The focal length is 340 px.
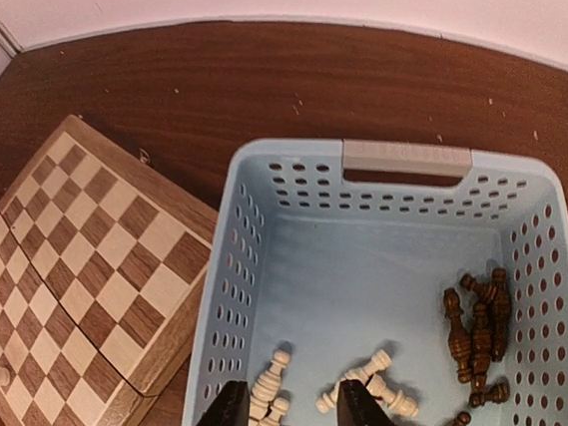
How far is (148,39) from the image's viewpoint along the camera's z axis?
411 millimetres

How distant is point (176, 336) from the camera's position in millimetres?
217

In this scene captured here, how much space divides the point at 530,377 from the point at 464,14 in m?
0.393

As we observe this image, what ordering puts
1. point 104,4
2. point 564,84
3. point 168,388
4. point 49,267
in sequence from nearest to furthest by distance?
point 168,388, point 49,267, point 564,84, point 104,4

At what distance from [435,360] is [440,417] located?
4.3 centimetres

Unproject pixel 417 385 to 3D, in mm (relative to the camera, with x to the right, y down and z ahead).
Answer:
(93, 120, 202)

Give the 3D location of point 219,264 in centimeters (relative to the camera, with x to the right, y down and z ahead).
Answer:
(-3.4, 2.7, 17.5)

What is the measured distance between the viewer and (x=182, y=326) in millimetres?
219

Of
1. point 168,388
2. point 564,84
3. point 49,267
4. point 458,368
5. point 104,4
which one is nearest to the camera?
point 458,368

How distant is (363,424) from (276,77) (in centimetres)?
33.5

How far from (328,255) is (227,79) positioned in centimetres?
22.5

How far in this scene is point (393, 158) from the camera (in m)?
0.186

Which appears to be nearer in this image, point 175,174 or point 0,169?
point 175,174

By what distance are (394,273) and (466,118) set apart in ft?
0.579

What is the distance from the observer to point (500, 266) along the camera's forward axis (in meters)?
0.226

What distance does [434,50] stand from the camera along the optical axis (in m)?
0.333

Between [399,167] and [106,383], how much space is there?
0.254 m

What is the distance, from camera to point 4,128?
397 millimetres

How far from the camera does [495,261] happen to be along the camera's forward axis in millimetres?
228

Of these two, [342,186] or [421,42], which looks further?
[421,42]

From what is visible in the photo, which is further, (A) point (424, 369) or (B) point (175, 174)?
(B) point (175, 174)

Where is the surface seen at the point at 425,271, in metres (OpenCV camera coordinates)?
(0.105, 0.044, 0.234)

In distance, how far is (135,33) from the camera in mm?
427
